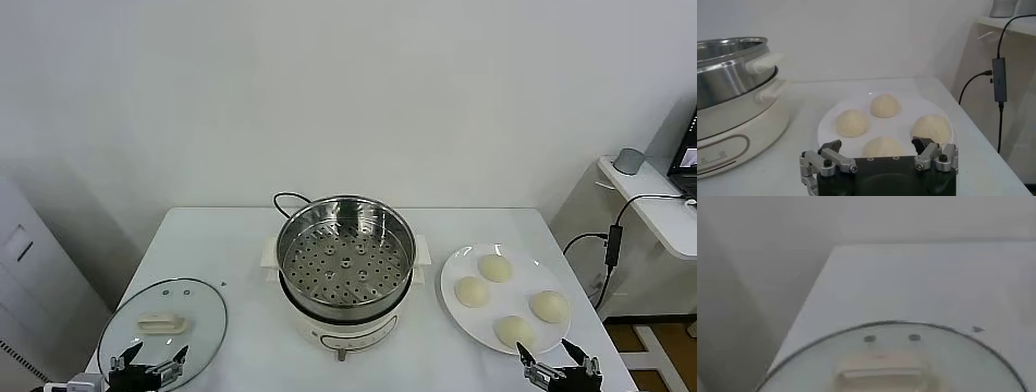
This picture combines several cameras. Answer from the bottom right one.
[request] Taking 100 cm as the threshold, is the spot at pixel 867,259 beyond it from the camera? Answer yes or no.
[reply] No
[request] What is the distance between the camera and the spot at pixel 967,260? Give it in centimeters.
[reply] Roughly 55.4 cm from the viewpoint.
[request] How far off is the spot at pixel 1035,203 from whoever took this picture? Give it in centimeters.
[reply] Maybe 55.9 cm.
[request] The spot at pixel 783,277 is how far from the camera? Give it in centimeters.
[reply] Close to 71.5 cm.
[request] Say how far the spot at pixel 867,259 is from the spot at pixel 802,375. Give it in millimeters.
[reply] About 283 mm, straight-line.
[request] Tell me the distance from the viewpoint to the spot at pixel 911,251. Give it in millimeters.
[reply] Close to 603 mm.
